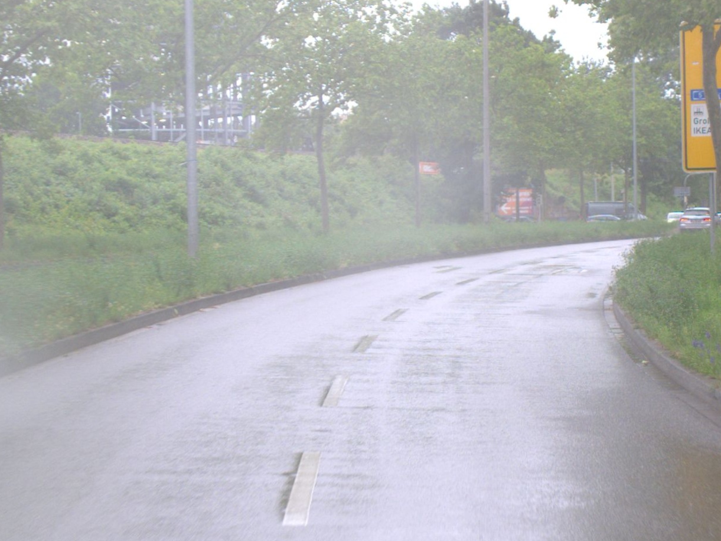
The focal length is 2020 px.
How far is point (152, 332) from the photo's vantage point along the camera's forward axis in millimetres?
23794

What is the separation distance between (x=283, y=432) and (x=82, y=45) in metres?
41.9

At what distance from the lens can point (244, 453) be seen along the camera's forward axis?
41.1ft

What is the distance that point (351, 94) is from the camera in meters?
77.5

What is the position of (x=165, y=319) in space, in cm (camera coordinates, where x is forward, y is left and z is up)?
(2573, 248, -62)

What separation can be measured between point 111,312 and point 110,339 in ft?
1.80

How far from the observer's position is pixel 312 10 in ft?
220

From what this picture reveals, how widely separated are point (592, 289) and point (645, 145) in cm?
315

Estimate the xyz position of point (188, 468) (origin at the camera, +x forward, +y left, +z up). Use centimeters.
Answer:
(1172, 100, -114)

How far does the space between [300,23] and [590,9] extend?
2639cm

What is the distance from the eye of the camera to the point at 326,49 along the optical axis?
6679cm

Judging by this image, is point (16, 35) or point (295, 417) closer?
point (295, 417)

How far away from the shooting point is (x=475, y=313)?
1666 inches

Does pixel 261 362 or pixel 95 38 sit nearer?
pixel 261 362

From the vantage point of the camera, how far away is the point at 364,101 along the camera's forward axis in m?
77.5

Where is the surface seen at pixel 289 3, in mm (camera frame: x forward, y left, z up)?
(65809, 2321, 8623)

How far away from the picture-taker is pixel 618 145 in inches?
1652

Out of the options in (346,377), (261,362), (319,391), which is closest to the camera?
(319,391)

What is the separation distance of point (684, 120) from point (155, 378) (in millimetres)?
25709

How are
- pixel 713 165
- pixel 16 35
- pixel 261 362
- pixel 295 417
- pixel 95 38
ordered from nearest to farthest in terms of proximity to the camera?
pixel 295 417 < pixel 261 362 < pixel 713 165 < pixel 16 35 < pixel 95 38

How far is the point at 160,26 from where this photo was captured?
2061 inches

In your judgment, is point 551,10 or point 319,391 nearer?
point 319,391

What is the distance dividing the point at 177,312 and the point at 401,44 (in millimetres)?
54351
